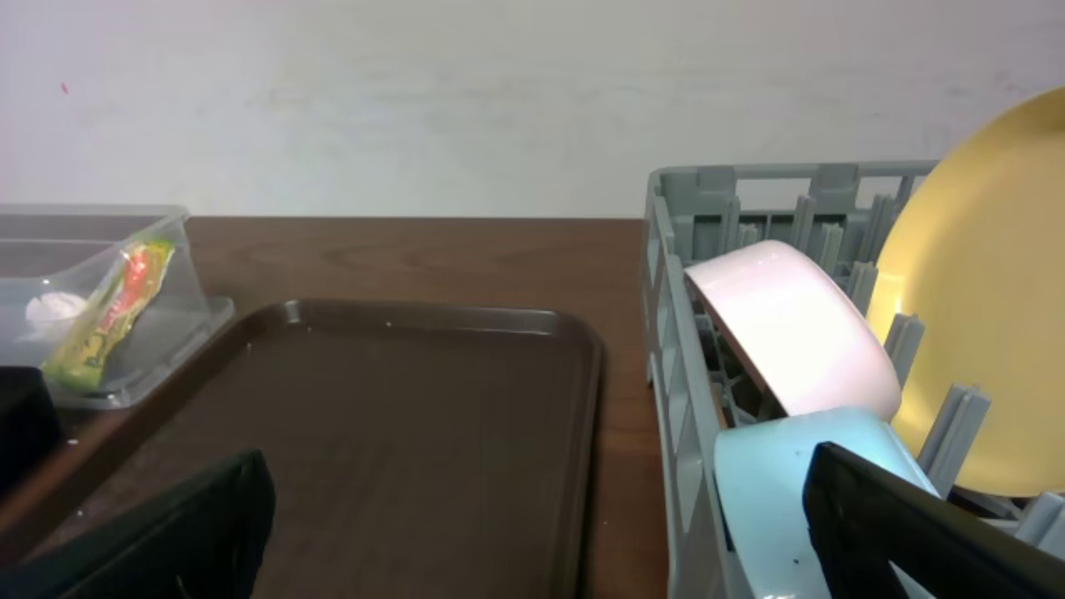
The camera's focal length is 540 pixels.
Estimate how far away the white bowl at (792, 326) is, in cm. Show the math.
Physical size ≈ 5.2 cm
Edges: (748, 371), (850, 302)
Size in pixels = √((850 - 748)² + (371 - 302)²) = 123 px
Distance from the camera = focal length · physical size / size in pixels = 540 · 5.2 / 123 = 22.8 cm
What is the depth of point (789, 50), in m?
0.50
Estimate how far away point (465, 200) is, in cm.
62.4
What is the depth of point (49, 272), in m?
0.48
